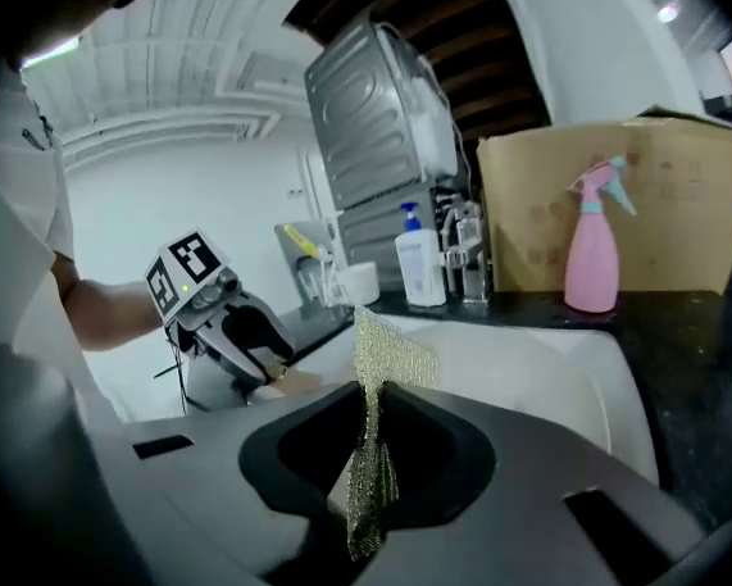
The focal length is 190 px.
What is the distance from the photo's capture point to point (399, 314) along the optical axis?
15.50 inches

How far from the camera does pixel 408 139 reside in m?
0.553

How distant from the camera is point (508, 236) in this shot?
292 mm

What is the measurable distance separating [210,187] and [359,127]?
182.6 centimetres

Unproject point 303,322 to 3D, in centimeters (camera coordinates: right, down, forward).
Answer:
(-15.6, 7.4, 47.2)

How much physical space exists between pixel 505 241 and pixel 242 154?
258.9 centimetres

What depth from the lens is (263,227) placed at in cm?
194.2

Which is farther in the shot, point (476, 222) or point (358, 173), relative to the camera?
point (358, 173)

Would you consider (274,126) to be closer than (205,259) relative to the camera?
No

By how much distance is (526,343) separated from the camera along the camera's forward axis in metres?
0.220

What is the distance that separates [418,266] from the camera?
351 millimetres

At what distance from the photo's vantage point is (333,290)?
46.2 cm

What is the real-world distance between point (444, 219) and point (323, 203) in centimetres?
222.4

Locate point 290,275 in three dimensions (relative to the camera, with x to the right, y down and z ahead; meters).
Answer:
(-0.874, -0.202, 2.170)

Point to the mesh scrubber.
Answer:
(387, 353)

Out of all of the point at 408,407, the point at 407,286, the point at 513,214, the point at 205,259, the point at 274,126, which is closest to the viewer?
the point at 408,407

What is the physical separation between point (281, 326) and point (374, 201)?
65.4 cm

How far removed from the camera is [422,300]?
0.374m
